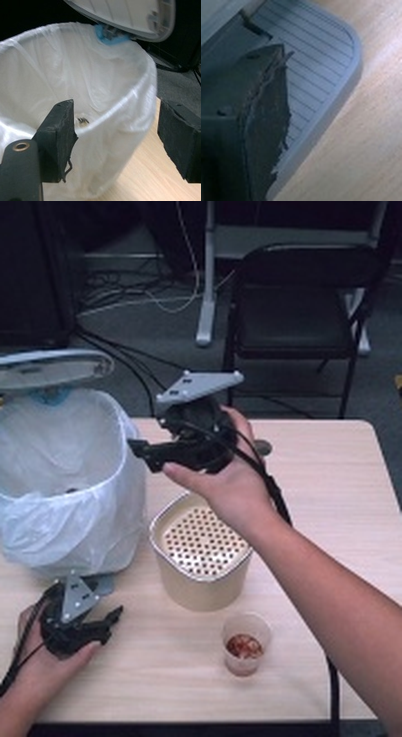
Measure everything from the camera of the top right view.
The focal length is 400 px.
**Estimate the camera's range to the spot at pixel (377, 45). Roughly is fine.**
13 cm

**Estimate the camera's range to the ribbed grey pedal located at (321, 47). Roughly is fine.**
12 cm

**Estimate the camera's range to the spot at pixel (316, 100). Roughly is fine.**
11 cm

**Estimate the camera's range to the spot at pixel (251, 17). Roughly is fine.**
12 cm

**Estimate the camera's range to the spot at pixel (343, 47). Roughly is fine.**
12 cm

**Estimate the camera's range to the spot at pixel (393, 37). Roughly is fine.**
13 cm

